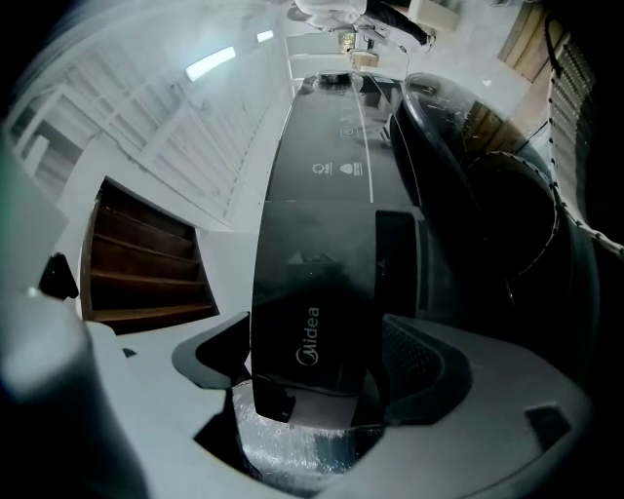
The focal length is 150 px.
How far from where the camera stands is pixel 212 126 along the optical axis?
165.4cm

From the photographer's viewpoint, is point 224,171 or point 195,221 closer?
point 195,221

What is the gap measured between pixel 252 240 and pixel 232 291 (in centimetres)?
63.4

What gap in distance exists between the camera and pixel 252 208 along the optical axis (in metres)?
3.342

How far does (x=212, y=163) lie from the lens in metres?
1.901

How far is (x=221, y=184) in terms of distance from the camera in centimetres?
224.0

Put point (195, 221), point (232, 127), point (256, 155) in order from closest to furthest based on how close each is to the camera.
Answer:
point (195, 221) < point (232, 127) < point (256, 155)

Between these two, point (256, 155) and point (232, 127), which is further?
point (256, 155)

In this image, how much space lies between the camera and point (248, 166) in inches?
109.22

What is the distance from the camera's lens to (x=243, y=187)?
2.644 metres

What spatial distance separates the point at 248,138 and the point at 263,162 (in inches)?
34.55

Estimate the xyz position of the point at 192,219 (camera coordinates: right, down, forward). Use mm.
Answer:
(-1448, -330, 1482)

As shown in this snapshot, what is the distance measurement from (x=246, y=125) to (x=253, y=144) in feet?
1.576

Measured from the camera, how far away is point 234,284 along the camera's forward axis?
1.514 meters

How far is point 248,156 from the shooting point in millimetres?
2804

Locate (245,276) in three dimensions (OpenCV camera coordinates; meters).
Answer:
(-0.753, 0.323, 1.546)

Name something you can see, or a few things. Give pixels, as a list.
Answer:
- detergent drawer [312,323]

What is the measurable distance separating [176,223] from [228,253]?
2.513 feet
